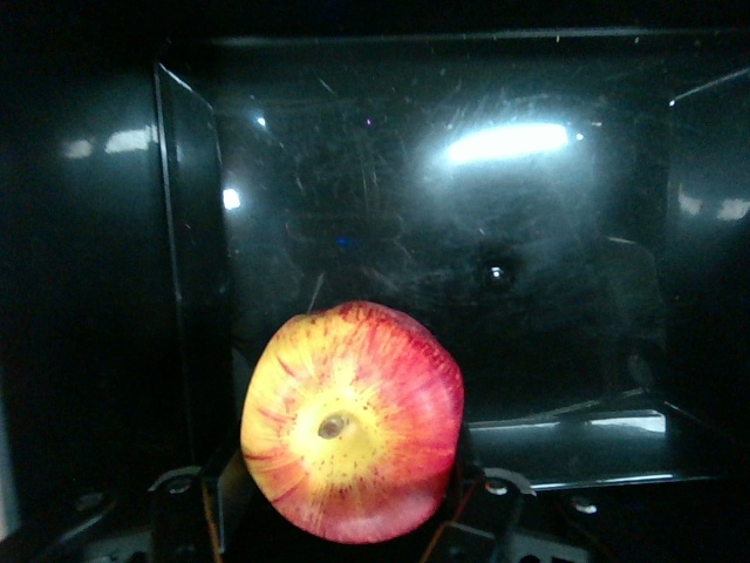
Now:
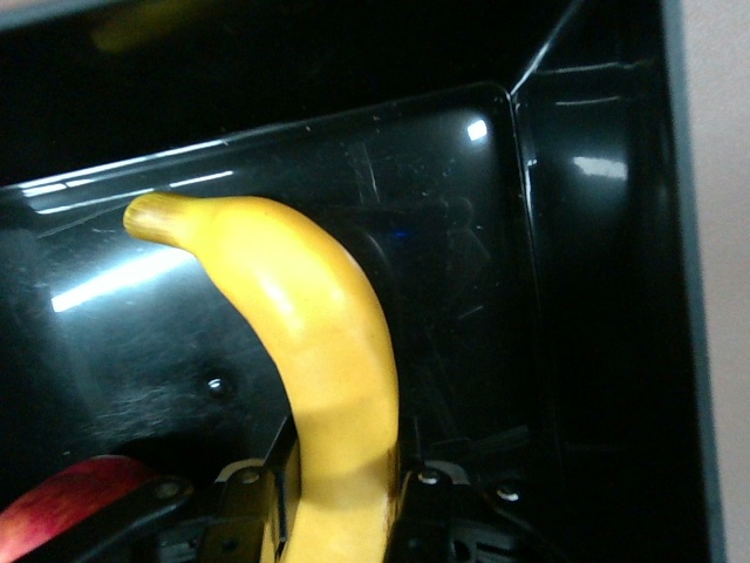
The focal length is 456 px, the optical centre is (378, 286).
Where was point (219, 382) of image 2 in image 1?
[499, 271]
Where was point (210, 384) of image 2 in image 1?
[491, 271]
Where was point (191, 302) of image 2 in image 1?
[490, 187]
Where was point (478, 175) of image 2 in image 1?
out of view
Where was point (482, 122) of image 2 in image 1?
out of view
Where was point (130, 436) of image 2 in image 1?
hidden
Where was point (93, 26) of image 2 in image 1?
out of view
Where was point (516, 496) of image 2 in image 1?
on the gripper
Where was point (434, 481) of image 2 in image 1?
on the gripper
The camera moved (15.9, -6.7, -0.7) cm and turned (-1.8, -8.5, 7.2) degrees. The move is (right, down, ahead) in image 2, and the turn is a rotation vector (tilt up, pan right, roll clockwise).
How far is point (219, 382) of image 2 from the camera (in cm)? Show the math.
Match in image 1: (499, 271)
Lens distortion: small
Without the rotation = (499, 271) rotated by (1.8, 8.5, -7.2) degrees = (571, 235)
Disparity in x = 571 - 219 = 352 px
Pixels from centre = 571 - 378 = 193 px
Depth = (focal length * move right - pixels from centre * move ahead) / disparity = (456 * 15.9 - 193 * (-0.7)) / 352 = (7250.4 - (-135.1)) / 352 = 7385.5 / 352 = 21.0 cm
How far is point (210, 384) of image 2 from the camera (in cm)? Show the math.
Match in image 1: (491, 271)
Lens distortion: small
Without the rotation = (491, 271) rotated by (1.8, 8.5, -7.2) degrees = (562, 236)
Disparity in x = 562 - 210 = 352 px
Pixels from centre = 562 - 378 = 184 px
Depth = (focal length * move right - pixels from centre * move ahead) / disparity = (456 * 15.9 - 184 * (-0.7)) / 352 = (7250.4 - (-128.8)) / 352 = 7379.2 / 352 = 21.0 cm
